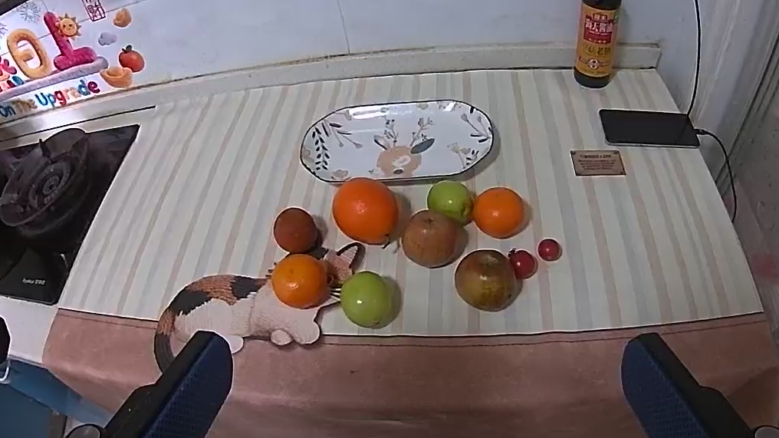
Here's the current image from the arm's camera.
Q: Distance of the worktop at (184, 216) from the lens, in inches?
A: 25.4 inches.
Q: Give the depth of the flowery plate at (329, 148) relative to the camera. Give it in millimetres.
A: 691 millimetres.
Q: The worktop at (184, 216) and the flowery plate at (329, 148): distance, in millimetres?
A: 245 millimetres.
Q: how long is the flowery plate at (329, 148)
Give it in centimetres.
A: 28.3 centimetres.
